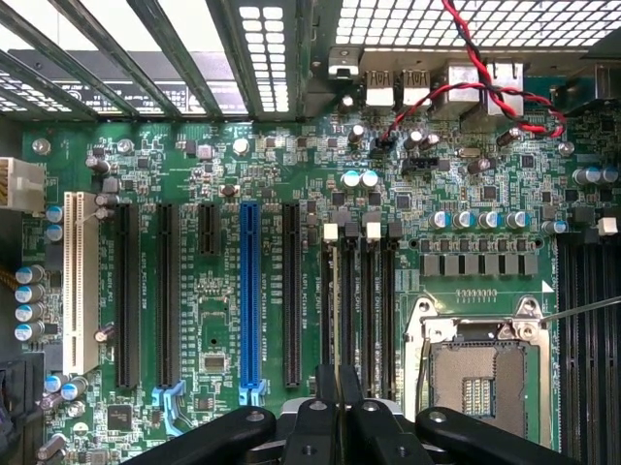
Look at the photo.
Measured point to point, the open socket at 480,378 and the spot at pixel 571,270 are 74mm apart.
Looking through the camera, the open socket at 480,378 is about 198mm away.
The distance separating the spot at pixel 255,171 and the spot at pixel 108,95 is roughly 74mm.
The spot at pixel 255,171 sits 197mm from the camera.
